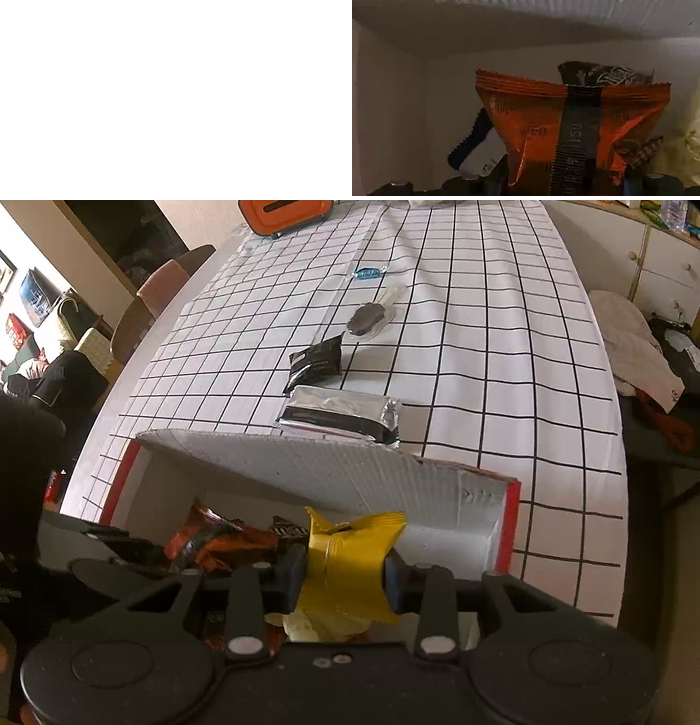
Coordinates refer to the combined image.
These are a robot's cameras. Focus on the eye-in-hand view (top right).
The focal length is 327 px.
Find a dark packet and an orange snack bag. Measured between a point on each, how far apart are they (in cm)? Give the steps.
Dark packet: pixel (604, 72), depth ≈ 20.8 cm
Orange snack bag: pixel (570, 133), depth ≈ 11.5 cm
Difference across the image ≈ 3.5 cm
Depth difference = 20.8 − 11.5 = 9.3 cm
Total distance = √(difference across the image² + depth difference²) = √(3.5² + 9.3²) = 9.9 cm
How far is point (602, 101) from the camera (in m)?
0.12
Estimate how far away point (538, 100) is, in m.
0.13
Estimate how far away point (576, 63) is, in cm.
21.0
